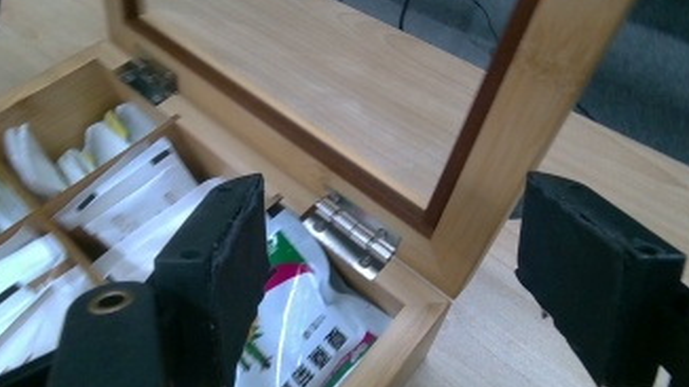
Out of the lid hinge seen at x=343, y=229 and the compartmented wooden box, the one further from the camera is the compartmented wooden box.
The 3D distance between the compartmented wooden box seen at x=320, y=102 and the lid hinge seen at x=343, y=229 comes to 16.0 centimetres.
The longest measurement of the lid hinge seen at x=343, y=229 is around 3.6 centimetres.
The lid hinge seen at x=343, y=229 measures 1.9 centimetres across.
